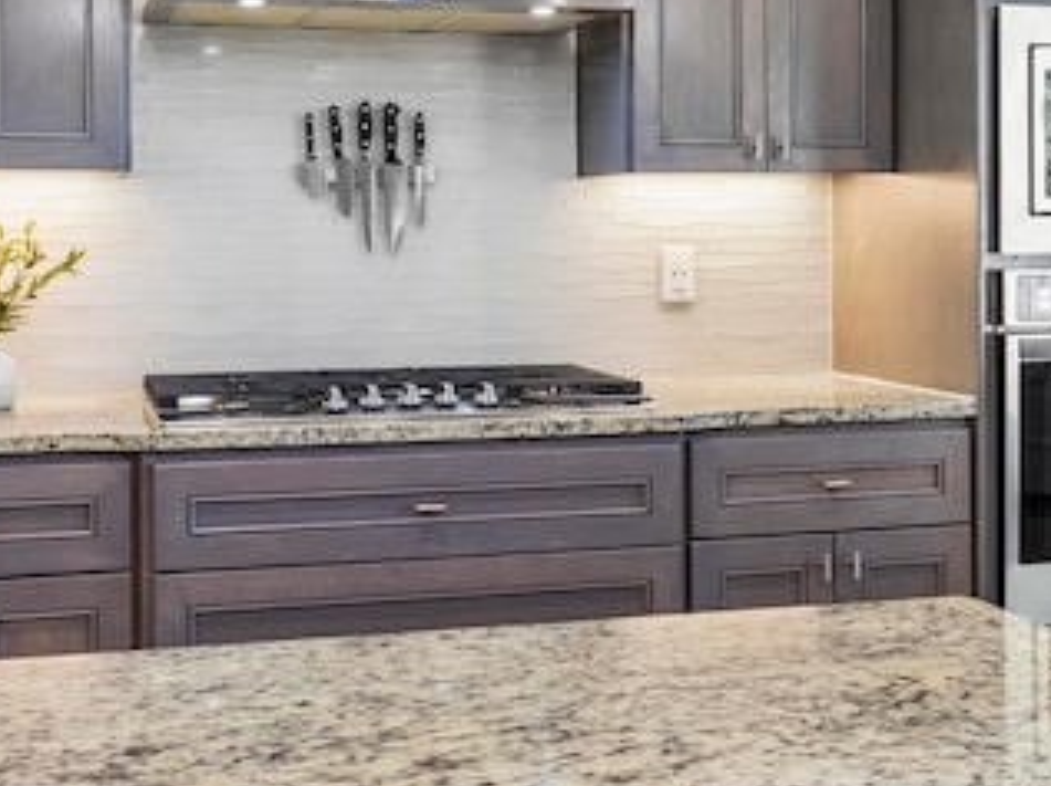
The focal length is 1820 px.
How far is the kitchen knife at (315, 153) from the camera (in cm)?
384.2
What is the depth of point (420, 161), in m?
3.89
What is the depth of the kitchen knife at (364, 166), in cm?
386.3
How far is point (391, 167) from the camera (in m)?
3.88
